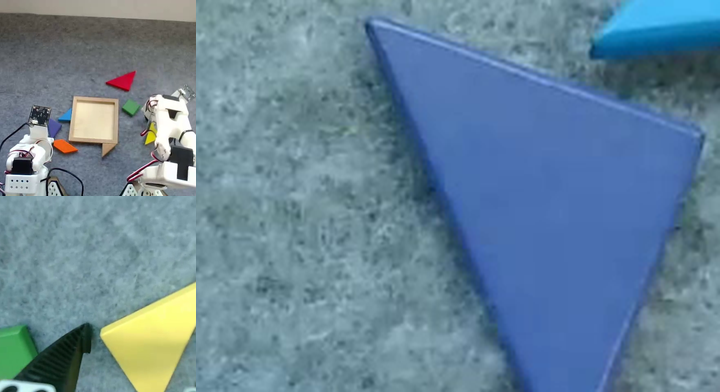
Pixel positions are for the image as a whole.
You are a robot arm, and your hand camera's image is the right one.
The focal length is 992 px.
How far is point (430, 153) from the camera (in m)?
0.13
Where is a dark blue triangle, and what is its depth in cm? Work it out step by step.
Pixel: (549, 223)
Edge pixels: (463, 250), (700, 145)
Size in pixels = sqrt((700 - 463)^2 + (250 - 145)^2) = 259 px
Actual size ≈ 3.3 cm
Distance from the camera = focal length * actual size / size in pixels = 992 * 3.3 / 259 = 12.6 cm
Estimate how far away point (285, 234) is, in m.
0.14
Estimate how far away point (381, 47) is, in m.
0.13
